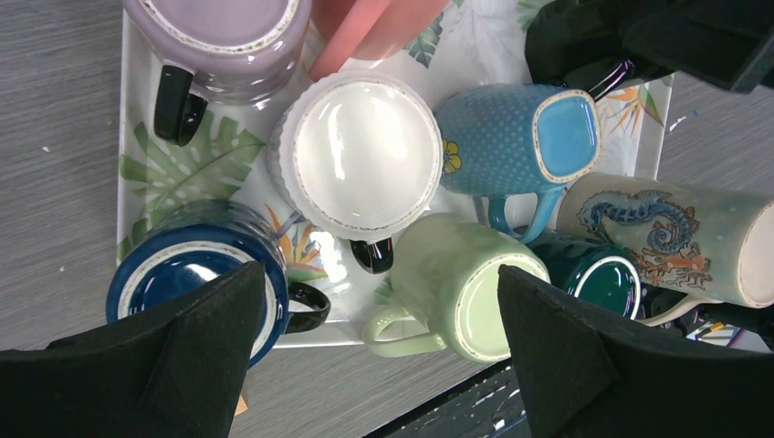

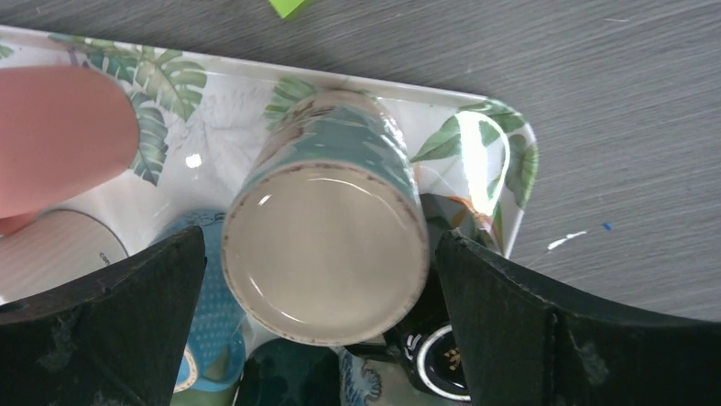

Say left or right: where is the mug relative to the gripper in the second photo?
left
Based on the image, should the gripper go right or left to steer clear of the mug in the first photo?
left
